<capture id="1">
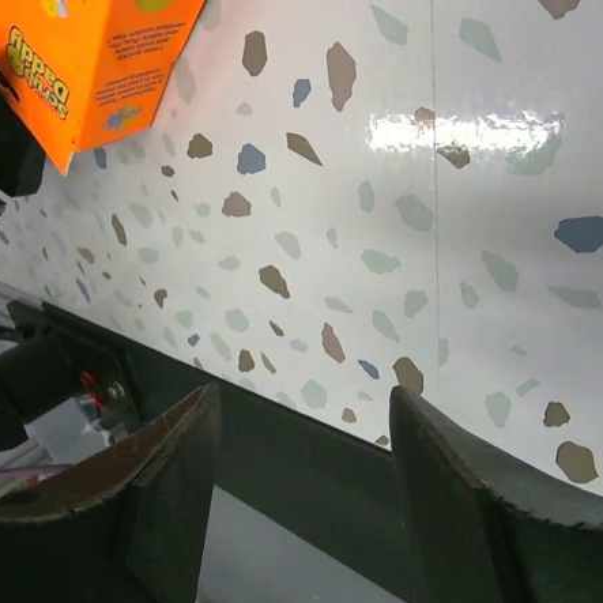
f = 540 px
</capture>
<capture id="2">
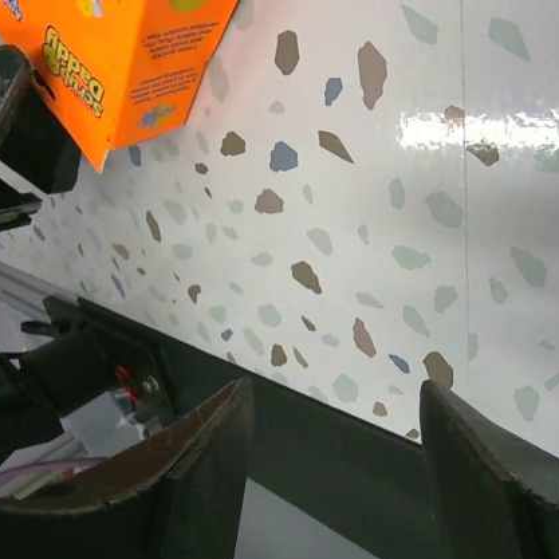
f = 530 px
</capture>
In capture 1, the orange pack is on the left.
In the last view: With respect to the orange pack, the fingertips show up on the right side of the frame.
